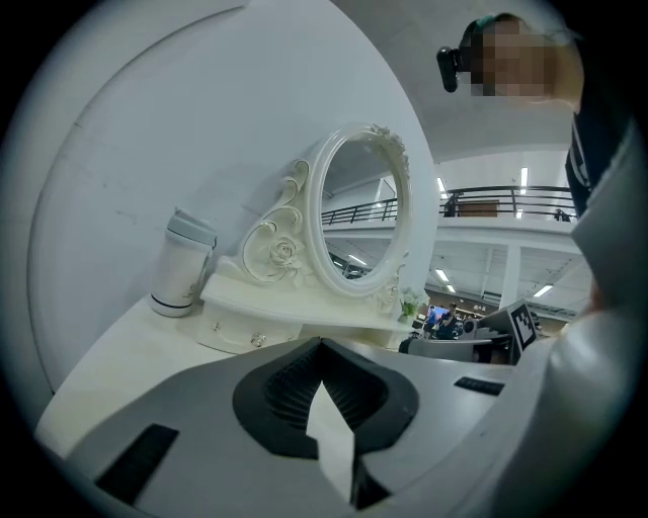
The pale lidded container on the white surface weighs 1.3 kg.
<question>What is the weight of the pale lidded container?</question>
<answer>1.3 kg</answer>
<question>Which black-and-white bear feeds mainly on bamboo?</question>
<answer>The giant panda feeds mainly on bamboo.</answer>
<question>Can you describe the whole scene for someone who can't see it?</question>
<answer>A fisheye view shows a white surface against a pale curved wall, with an ornate oval piece in a carved white frame and a pale lidded container beside it. A person with a blurred face and a device on their head leans in at the upper right. Behind them is a large indoor space with ceiling lights and a raised level with dark railings.</answer>
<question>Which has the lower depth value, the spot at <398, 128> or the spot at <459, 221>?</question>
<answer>The spot at <398, 128></answer>
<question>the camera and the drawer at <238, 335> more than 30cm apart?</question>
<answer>No</answer>
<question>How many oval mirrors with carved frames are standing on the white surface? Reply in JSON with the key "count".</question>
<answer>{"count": 1}</answer>
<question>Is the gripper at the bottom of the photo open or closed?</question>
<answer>The gripper looks closed, or very nearly so.</answer>
